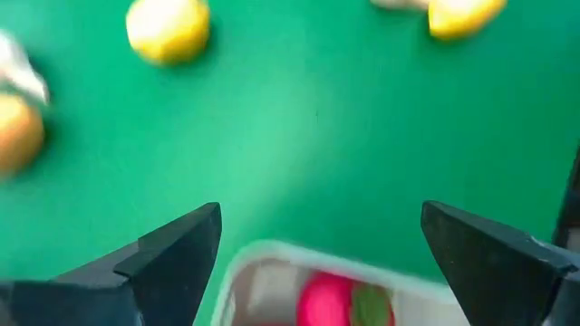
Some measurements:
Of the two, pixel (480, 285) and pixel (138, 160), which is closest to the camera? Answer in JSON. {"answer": "pixel (480, 285)"}
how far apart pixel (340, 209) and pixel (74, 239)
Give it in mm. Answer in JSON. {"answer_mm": 236}
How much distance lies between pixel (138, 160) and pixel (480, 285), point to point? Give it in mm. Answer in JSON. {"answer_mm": 270}
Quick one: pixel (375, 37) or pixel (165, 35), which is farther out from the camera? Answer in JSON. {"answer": "pixel (375, 37)"}
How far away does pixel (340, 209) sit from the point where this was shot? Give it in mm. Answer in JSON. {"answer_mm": 261}
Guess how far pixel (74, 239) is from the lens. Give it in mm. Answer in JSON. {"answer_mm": 256}
